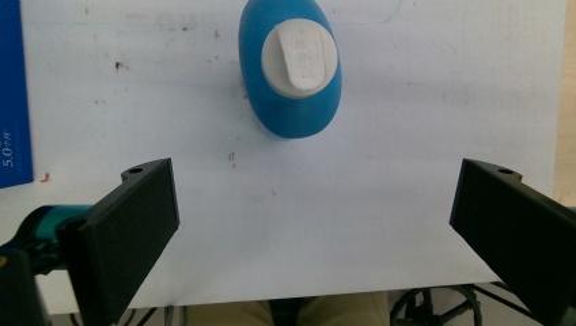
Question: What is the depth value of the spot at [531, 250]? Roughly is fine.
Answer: 72 millimeters

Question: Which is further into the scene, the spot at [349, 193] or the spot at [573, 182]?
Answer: The spot at [573, 182]

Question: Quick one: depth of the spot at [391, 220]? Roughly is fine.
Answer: 337 millimeters

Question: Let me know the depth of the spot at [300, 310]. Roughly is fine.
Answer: 528 millimeters

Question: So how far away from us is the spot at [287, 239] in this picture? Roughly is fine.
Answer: 328 millimeters

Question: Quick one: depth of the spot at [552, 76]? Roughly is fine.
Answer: 341 millimeters

